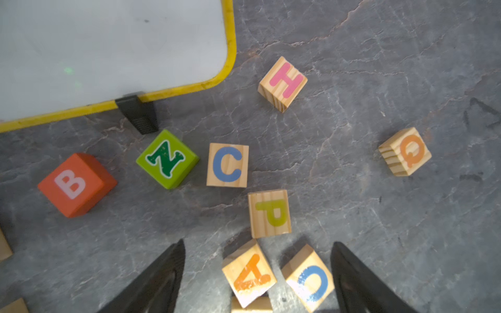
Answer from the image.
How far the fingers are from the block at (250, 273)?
Estimated at 4.1 centimetres.
